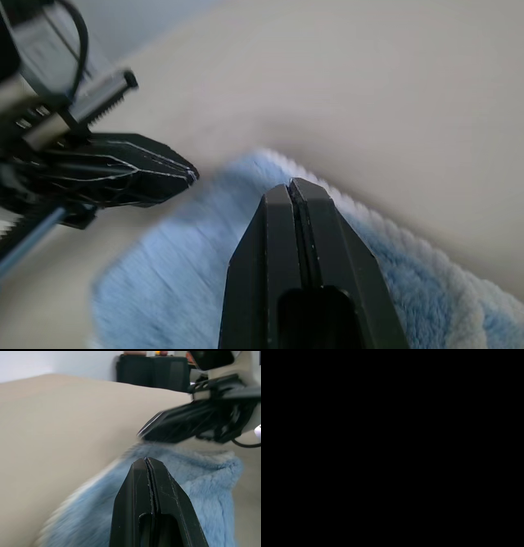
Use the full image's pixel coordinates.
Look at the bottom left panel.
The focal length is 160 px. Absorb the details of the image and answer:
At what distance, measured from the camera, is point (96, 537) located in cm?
9.8

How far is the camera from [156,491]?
0.065 m

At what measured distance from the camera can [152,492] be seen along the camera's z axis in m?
0.065

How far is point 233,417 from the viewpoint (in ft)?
0.462

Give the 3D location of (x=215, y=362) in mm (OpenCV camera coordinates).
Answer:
(73, -75, 136)

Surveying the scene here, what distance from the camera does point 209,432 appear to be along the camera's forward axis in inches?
5.58

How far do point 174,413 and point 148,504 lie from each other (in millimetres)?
95

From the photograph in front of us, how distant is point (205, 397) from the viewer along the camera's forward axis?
14.4 cm

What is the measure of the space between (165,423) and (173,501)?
0.079 metres

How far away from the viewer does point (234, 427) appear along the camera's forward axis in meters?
0.143

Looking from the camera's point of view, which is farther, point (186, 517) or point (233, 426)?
point (233, 426)

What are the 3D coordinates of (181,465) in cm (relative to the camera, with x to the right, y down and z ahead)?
(5.1, 1.6, 16.2)

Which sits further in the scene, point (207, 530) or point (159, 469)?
point (207, 530)

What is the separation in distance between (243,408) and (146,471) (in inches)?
4.79

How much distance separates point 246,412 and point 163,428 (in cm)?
7.9

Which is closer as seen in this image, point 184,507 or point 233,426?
point 184,507

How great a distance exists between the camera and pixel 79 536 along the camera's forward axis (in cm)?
9.8
